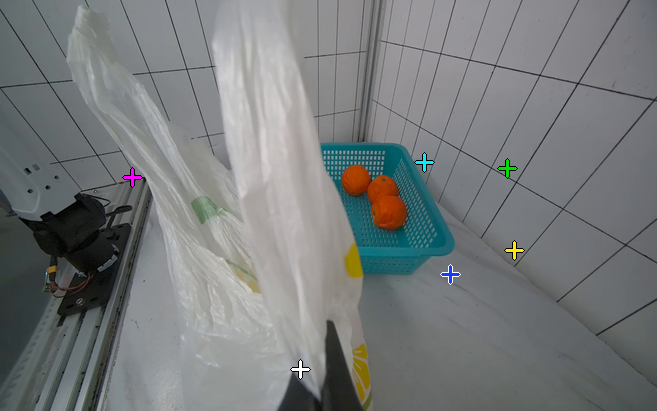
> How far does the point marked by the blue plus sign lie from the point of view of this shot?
~441 mm
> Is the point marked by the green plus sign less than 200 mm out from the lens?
no
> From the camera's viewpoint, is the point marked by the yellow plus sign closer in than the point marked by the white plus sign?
no
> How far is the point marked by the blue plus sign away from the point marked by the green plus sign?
~217 mm
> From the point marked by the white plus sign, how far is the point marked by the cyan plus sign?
~656 mm
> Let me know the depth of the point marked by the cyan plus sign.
~634 mm
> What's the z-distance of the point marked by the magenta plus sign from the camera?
~673 mm
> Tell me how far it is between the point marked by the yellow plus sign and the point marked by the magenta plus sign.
~973 mm
